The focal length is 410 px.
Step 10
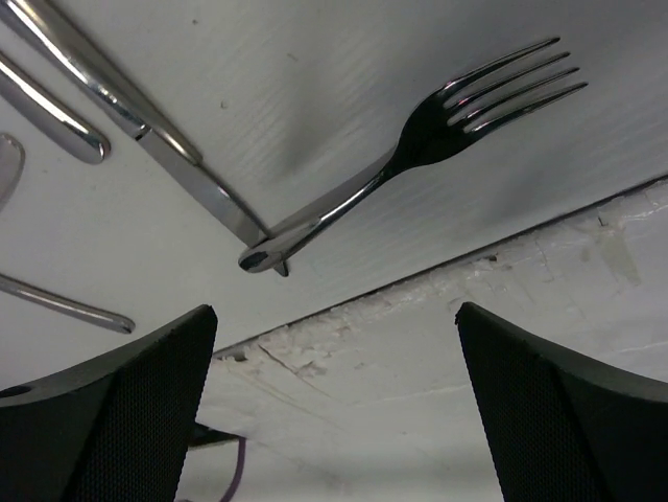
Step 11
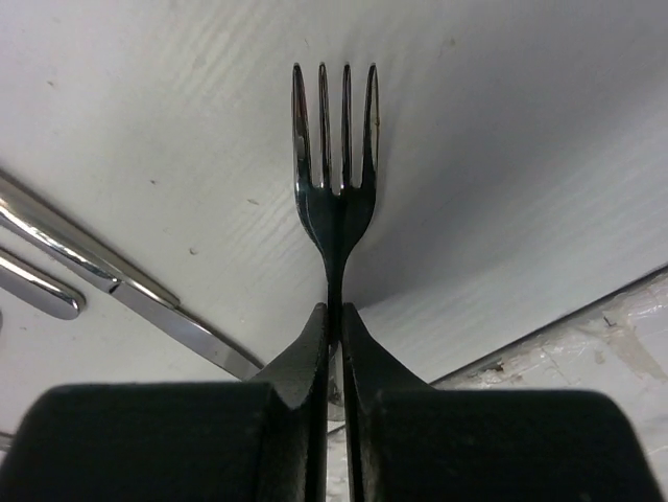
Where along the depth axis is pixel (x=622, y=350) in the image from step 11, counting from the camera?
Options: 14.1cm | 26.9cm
14.1cm
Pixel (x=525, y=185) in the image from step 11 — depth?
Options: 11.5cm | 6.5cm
11.5cm
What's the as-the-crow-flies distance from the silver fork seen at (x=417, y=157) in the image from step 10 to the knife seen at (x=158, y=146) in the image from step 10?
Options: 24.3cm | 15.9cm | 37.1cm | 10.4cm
10.4cm
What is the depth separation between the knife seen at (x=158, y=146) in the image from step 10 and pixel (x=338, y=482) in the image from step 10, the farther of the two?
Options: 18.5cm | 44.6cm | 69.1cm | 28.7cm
28.7cm
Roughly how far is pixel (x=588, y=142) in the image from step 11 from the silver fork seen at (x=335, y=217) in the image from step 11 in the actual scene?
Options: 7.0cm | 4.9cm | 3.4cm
7.0cm
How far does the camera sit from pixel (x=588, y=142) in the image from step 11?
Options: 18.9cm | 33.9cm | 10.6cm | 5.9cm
10.6cm
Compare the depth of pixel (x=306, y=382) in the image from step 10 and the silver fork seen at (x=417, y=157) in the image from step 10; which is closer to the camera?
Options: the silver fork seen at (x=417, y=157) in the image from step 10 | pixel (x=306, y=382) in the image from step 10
the silver fork seen at (x=417, y=157) in the image from step 10
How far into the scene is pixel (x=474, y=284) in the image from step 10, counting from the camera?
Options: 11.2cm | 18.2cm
18.2cm
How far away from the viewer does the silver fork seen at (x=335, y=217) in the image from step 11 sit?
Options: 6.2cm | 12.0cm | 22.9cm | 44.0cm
12.0cm
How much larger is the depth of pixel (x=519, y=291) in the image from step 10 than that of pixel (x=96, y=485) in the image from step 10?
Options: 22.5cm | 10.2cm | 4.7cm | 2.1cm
10.2cm
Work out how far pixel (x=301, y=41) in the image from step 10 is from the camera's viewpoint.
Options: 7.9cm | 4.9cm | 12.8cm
12.8cm
